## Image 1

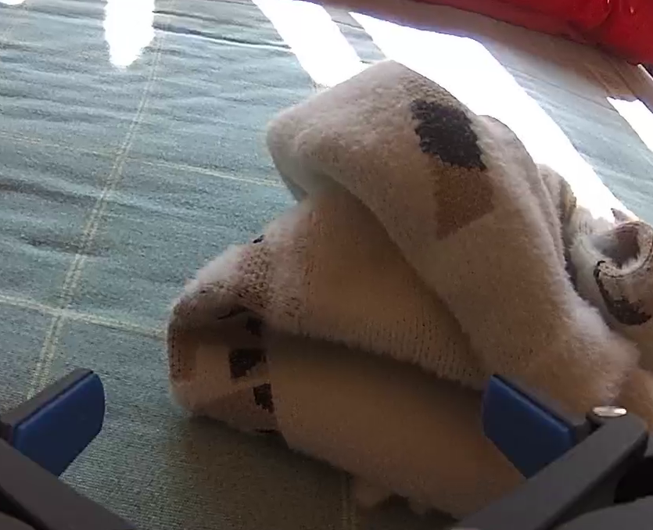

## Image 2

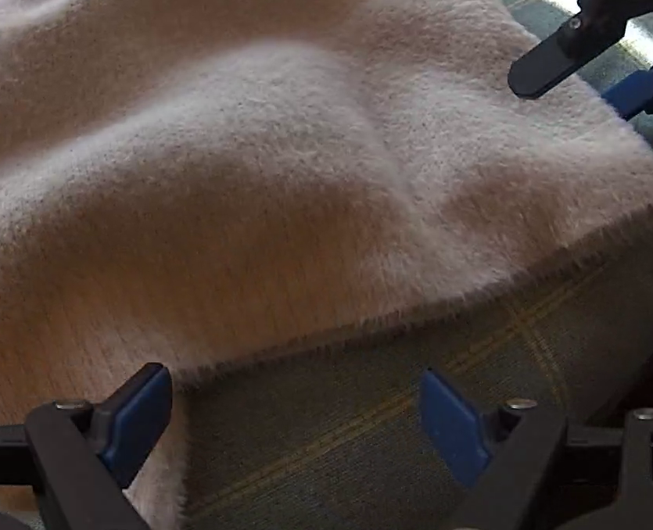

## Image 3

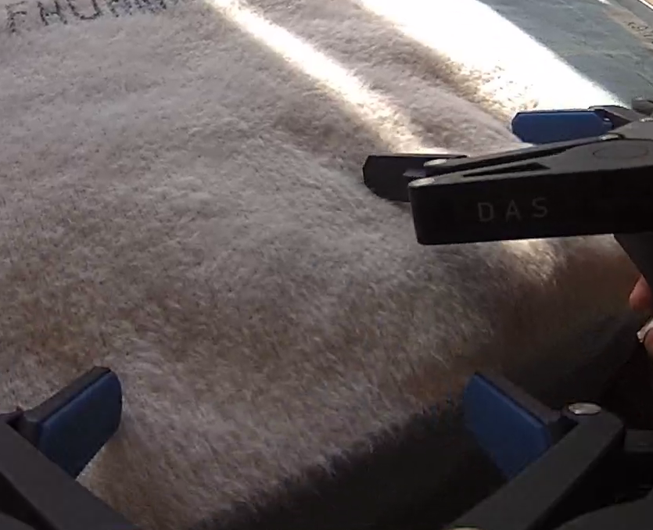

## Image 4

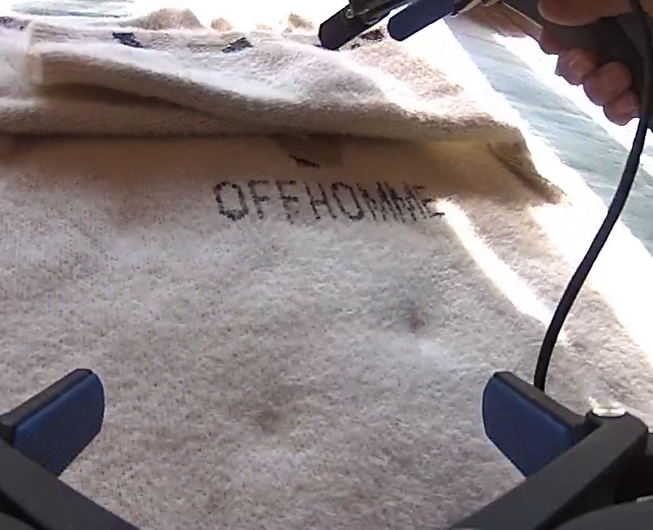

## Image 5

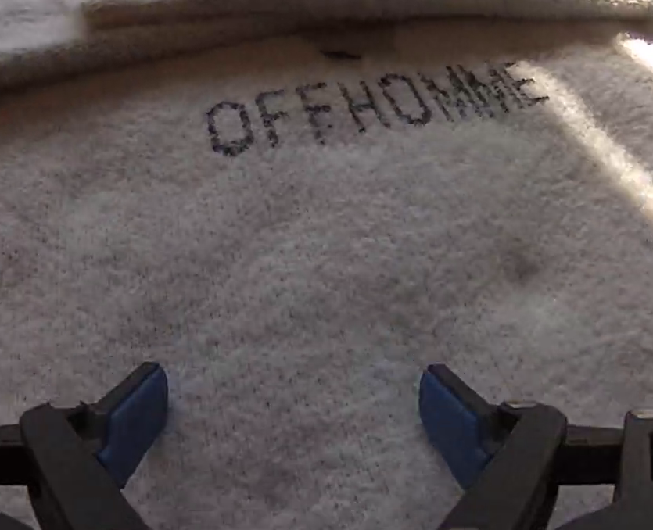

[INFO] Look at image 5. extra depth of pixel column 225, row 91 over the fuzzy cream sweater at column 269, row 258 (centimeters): 5.2
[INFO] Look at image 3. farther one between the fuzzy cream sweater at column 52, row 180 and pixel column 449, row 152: pixel column 449, row 152
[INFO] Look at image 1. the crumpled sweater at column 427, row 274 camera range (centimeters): 24.3
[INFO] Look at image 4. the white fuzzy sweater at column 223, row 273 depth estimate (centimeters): 29.0
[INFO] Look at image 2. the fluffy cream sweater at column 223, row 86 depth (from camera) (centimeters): 24.0
